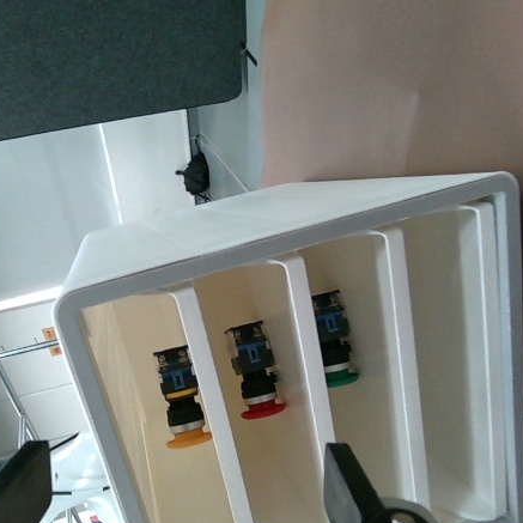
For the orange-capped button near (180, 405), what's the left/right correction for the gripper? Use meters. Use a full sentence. Compared with the fingertips, the orange-capped button near (180, 405) sits off to the side by 0.019 m to the left.
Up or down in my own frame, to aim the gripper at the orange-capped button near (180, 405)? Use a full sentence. To aim directly at the orange-capped button near (180, 405), the end effector must shift, in its own frame, down.
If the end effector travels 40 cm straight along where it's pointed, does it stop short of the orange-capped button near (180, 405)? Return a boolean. false
